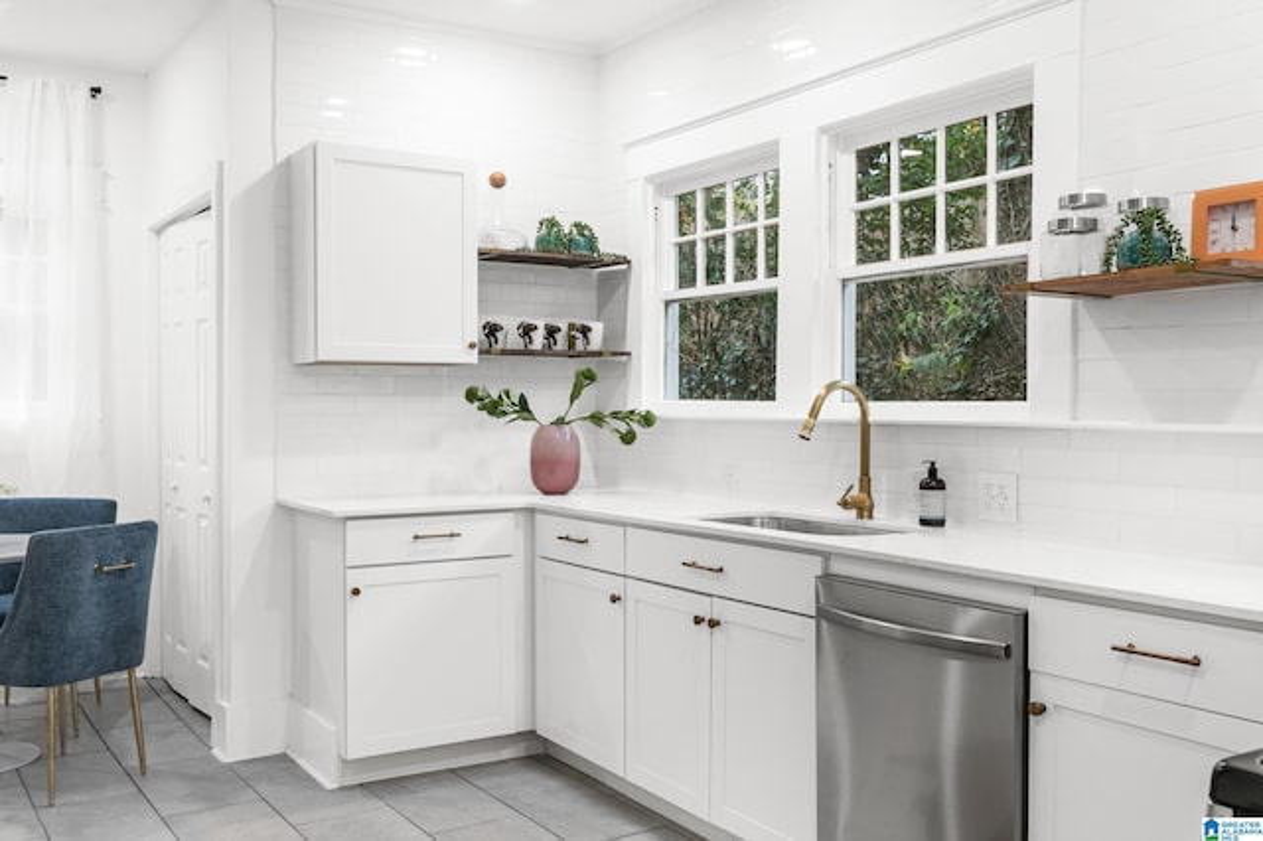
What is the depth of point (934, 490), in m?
3.471
